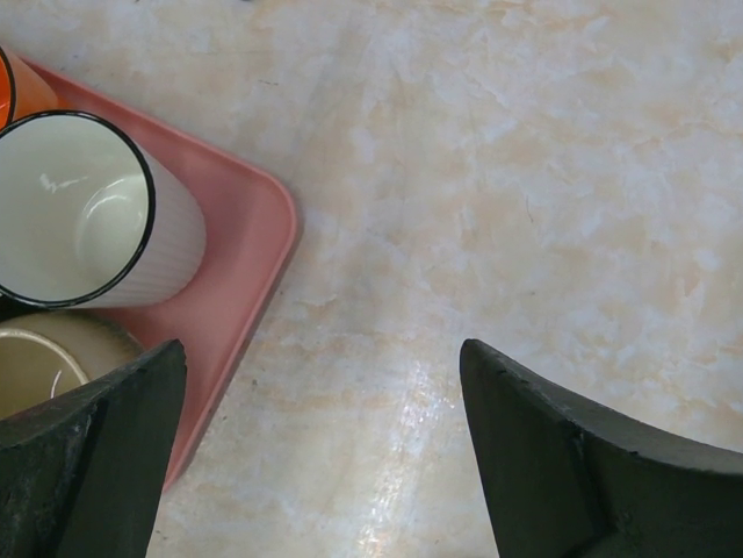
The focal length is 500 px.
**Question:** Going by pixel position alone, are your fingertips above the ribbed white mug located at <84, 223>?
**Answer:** No.

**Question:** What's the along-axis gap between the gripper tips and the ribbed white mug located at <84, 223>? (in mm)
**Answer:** 152mm in the pointing direction.

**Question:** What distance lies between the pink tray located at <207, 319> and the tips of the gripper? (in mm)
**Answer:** It's 181mm.

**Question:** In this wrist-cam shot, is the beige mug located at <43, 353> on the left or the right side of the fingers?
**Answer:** Left.

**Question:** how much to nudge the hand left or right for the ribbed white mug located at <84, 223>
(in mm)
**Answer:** For the ribbed white mug located at <84, 223>: 154mm left.

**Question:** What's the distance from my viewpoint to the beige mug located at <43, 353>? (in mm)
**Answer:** Around 242mm.

